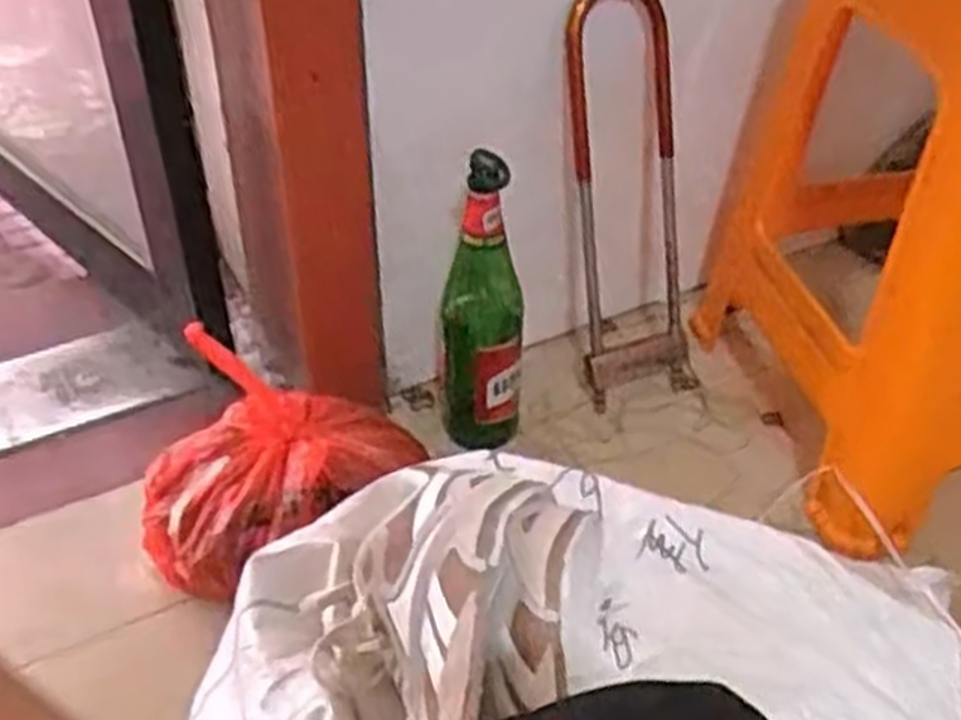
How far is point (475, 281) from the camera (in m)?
0.91
